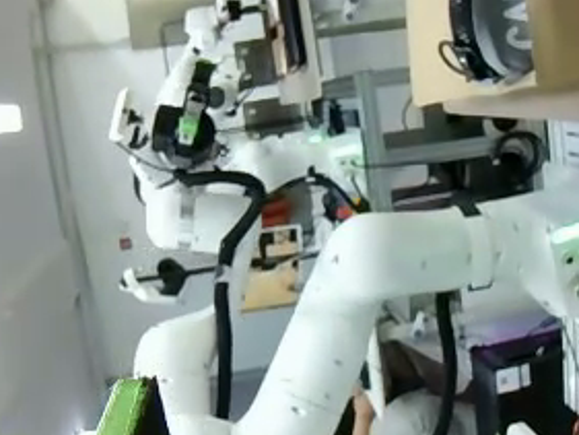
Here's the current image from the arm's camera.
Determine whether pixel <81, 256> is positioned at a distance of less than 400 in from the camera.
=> Yes
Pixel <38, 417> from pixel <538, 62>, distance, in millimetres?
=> Looks like 4434 mm.
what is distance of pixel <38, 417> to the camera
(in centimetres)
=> The camera is 444.1 cm from pixel <38, 417>.
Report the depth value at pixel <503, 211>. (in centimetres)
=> The camera is 98.6 cm from pixel <503, 211>.
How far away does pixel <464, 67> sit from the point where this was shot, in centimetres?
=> I'd say 71.5 cm.
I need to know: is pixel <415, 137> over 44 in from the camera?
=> Yes
